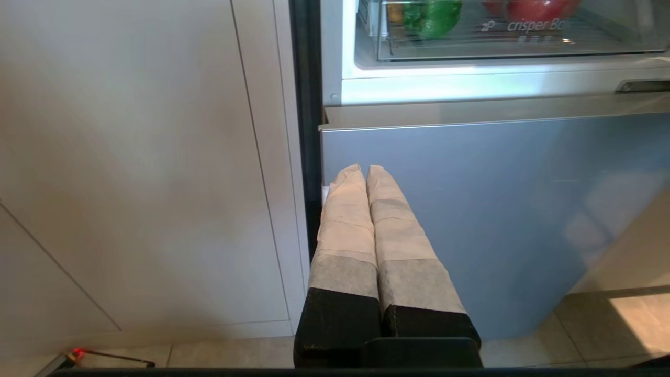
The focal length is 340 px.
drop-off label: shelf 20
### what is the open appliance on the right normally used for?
it's a fridge, so it's normally used for keeping food cold and fresh.

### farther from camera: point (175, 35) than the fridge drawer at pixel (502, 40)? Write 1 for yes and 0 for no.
0

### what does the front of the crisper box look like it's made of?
it looks like clear plastic.

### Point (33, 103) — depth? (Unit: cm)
46.4 centimetres.

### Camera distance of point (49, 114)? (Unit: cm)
47.6 centimetres.

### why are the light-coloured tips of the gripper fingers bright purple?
they aren't purple, they're a beige or off-white colour.

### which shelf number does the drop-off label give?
the label says shelf 20.

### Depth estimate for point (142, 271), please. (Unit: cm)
73.0 centimetres.

